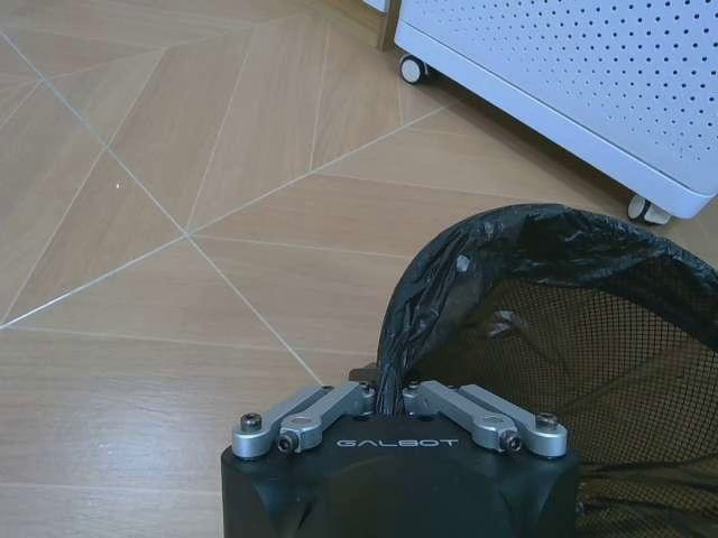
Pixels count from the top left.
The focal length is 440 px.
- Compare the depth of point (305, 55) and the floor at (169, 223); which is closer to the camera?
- the floor at (169, 223)
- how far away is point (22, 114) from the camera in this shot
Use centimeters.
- 62.6 cm
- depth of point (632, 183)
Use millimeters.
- 621 mm
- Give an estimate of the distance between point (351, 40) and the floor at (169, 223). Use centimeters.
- 57.6 cm
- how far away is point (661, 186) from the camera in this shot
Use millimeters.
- 596 mm
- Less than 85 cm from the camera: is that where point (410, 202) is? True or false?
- true
